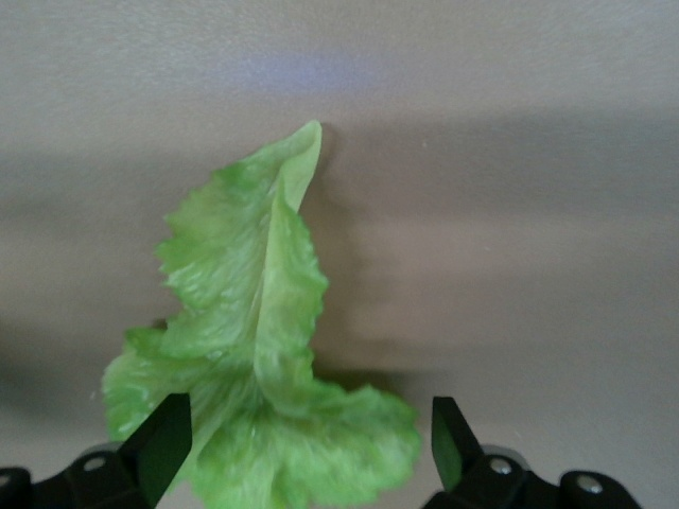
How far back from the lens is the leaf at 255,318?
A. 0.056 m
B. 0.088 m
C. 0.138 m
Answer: C
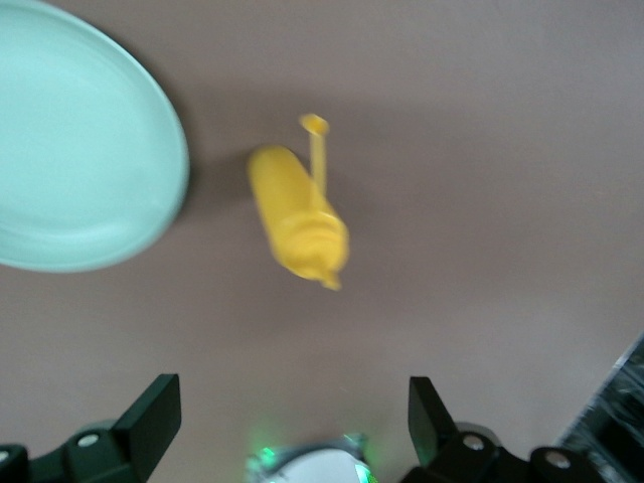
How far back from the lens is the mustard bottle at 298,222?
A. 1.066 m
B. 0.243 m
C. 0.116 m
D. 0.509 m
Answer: B
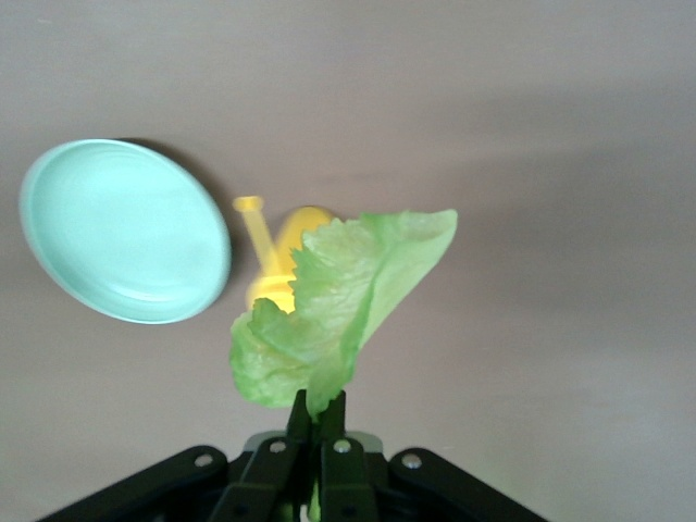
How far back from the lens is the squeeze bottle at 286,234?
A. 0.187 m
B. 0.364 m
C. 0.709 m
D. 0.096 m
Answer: B
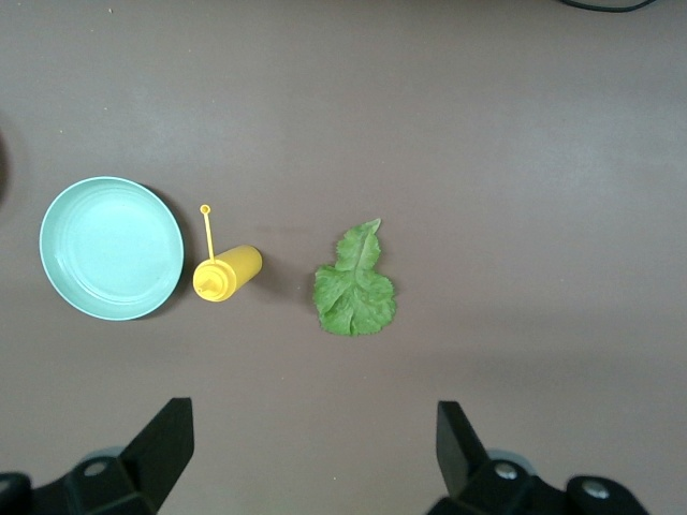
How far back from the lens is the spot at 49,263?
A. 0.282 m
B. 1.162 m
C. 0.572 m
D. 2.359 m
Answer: C
